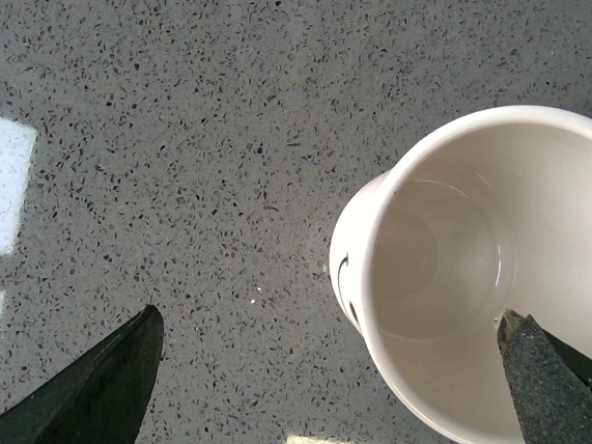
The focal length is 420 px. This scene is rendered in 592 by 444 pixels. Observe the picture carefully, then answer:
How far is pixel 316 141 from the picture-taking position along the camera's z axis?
0.194 meters

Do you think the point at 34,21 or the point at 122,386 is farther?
the point at 34,21

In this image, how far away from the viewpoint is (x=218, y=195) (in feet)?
0.626

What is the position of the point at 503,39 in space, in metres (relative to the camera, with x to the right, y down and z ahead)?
(0.100, -0.087, 0.201)

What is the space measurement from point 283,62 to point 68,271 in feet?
0.454

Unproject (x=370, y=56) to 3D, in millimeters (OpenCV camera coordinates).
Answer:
(35, -78, 198)

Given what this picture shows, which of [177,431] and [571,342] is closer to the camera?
[571,342]

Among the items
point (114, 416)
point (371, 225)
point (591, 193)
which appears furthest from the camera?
point (591, 193)

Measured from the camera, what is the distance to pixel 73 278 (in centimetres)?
18.6

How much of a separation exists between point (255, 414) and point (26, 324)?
0.113 metres

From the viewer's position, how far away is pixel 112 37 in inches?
7.56

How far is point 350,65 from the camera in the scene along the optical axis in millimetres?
197

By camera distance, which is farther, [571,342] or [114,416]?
[571,342]

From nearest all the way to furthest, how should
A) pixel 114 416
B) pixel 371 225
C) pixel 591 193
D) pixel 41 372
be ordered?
pixel 114 416 → pixel 371 225 → pixel 591 193 → pixel 41 372

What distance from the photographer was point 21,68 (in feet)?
0.622

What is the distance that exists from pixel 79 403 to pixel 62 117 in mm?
162

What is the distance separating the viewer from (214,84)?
19.3cm

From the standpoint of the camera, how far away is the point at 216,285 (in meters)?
0.189

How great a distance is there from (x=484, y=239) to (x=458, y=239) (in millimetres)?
12

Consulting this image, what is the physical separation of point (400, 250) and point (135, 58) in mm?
152

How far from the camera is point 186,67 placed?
0.633 ft

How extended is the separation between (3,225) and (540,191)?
0.740 feet

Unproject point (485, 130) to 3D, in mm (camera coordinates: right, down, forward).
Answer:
(51, -25, 112)
